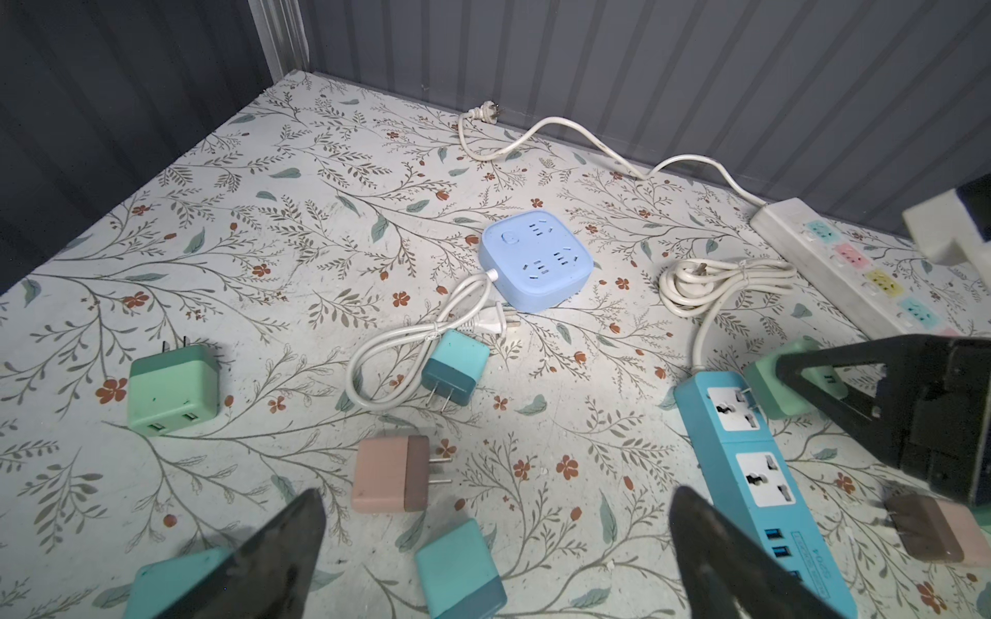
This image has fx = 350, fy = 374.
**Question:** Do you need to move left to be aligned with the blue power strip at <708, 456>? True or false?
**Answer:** false

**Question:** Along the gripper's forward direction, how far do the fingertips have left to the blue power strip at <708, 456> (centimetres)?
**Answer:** approximately 13.3cm

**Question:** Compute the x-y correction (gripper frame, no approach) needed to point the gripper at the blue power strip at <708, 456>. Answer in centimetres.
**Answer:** right by 17.0cm; down by 13.2cm

